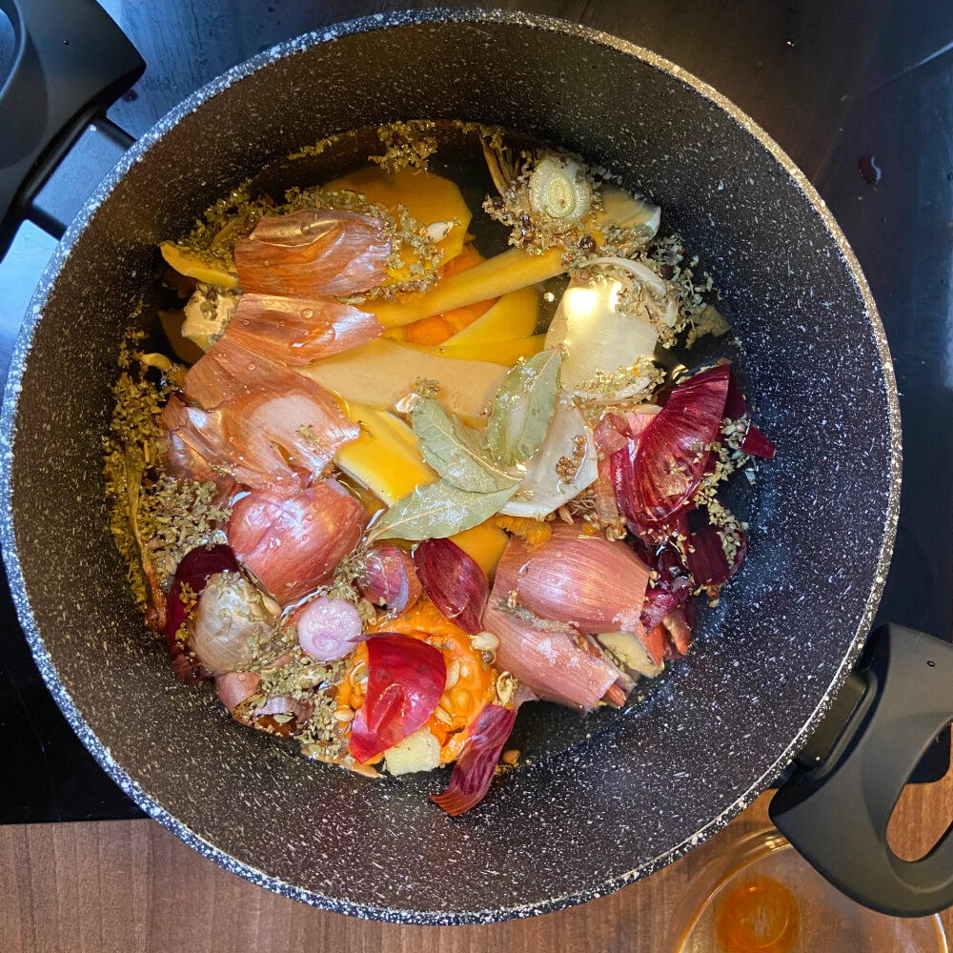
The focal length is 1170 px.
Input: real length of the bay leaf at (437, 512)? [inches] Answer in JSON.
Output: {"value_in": 1.7}
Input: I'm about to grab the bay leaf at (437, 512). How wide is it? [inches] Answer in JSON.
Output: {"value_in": 0.6}
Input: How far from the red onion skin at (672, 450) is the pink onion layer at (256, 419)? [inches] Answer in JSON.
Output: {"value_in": 4.9}
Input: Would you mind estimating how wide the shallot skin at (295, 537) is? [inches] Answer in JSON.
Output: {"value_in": 1.2}
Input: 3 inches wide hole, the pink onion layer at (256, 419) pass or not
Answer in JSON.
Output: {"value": true}
